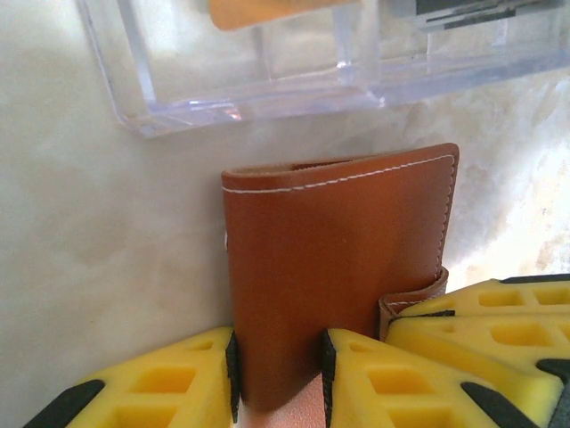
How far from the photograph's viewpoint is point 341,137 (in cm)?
9.8

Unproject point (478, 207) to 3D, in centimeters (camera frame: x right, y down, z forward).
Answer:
(8.8, -0.4, 15.3)

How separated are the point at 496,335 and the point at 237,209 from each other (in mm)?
65

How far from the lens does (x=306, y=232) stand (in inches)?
3.03

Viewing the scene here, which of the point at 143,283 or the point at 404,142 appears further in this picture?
the point at 404,142

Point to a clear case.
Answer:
(268, 89)

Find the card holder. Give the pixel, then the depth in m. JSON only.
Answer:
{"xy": [338, 259], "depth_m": 0.084}

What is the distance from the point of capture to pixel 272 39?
0.262ft

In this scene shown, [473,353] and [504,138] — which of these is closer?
[473,353]

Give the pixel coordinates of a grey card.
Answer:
(454, 12)

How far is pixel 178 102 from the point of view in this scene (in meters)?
0.071

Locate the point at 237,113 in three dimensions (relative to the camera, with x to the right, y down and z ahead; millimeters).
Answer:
(-9, -23, 79)

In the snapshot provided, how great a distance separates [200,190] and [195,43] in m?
0.030

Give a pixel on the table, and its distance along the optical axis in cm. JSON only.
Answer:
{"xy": [90, 268], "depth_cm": 6.9}

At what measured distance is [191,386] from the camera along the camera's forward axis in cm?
6.3

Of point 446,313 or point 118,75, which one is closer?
point 118,75

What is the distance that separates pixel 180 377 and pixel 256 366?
19mm

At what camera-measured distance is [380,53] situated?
0.099m

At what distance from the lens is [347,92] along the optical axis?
0.096 m

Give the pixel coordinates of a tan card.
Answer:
[268, 12]

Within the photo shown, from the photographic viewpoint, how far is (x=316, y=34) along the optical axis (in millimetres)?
86

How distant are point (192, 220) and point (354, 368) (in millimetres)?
46
